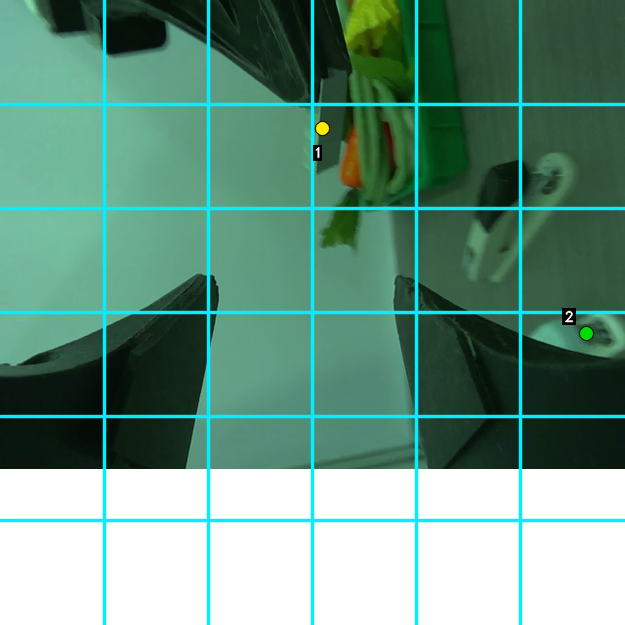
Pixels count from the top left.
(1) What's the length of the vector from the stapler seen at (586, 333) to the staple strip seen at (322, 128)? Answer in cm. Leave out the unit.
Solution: 28.8
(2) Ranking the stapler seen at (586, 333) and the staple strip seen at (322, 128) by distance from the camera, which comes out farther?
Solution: stapler
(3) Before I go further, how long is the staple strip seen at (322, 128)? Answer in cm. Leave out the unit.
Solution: 3.4
